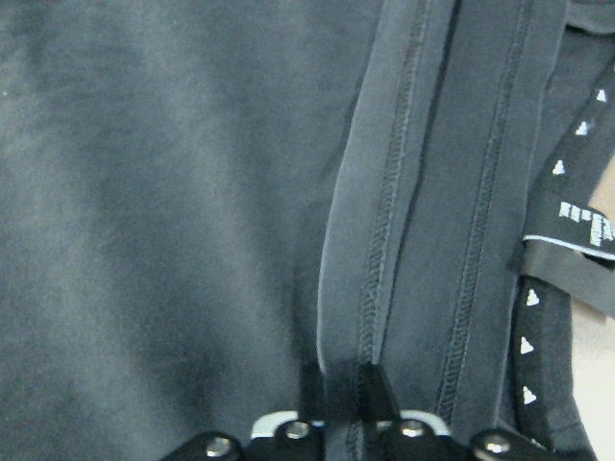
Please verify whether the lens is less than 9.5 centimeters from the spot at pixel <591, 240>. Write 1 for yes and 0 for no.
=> 0
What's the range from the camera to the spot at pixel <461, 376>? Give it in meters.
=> 0.17 meters
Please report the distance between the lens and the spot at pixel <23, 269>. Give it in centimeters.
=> 16 centimeters
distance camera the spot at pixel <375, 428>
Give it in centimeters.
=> 11 centimeters
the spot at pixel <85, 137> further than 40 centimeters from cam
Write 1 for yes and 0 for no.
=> 0
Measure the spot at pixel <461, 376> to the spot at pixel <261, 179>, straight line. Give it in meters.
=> 0.11 meters
